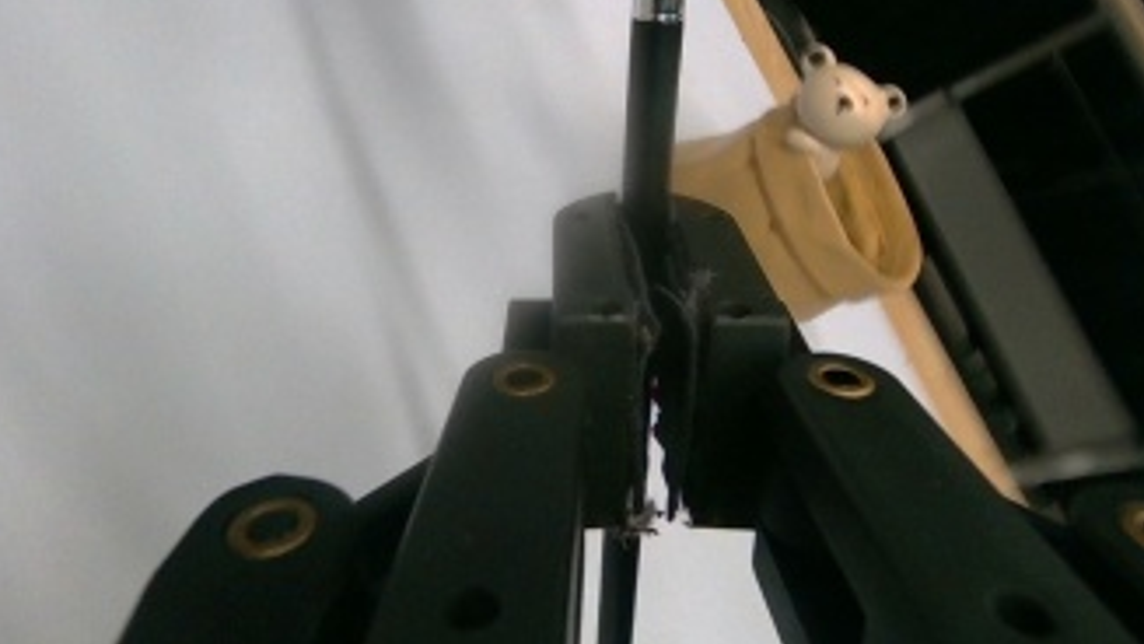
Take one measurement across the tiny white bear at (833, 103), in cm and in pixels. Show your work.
True size ≈ 3.1 cm
Opposite edges: (790, 147), (862, 75)
Size in pixels = √((862 − 790)² + (147 − 75)²) = 102 px
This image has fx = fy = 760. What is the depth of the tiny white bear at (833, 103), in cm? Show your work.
Depth = focal length × true size ÷ size in pixels = 760 × 3.1 ÷ 102 = 23.1 cm
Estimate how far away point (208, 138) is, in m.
0.197
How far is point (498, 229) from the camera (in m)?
0.252
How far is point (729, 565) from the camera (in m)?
0.259
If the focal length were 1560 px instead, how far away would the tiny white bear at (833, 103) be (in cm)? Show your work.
Depth = focal length × true size ÷ size in pixels = 1560 × 3.1 ÷ 102 = 47.4 cm
